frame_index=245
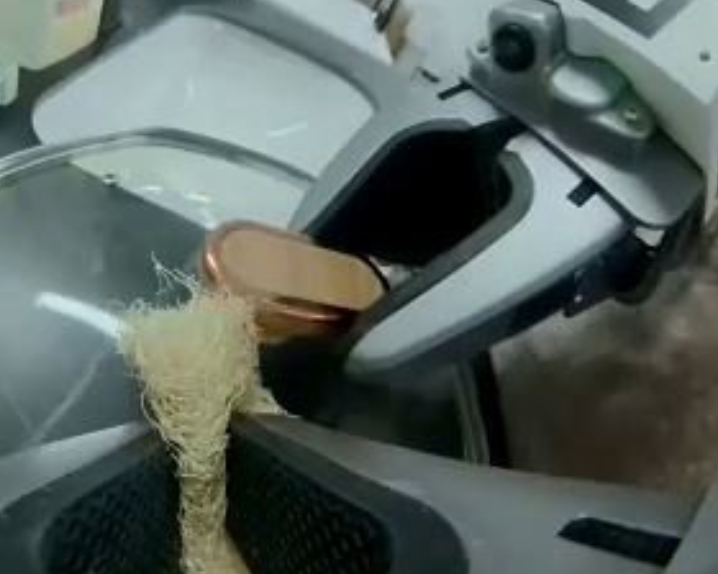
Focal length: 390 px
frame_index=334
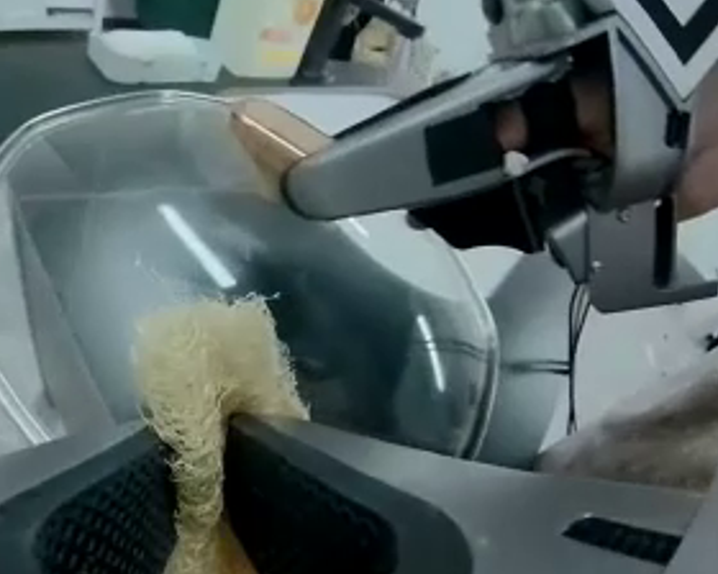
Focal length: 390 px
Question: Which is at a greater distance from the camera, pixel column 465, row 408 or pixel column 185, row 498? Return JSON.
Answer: {"result": "pixel column 465, row 408"}

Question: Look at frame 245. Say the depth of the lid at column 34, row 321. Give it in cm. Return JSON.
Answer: {"result_cm": 12.2}

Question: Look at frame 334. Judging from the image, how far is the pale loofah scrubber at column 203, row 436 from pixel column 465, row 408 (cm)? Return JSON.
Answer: {"result_cm": 15.8}

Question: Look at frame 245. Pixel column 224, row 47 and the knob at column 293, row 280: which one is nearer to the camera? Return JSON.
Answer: {"result": "knob at column 293, row 280"}

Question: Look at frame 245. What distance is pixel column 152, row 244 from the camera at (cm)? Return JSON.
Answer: {"result_cm": 18.2}

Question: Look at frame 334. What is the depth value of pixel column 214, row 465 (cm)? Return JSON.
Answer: {"result_cm": 9.7}

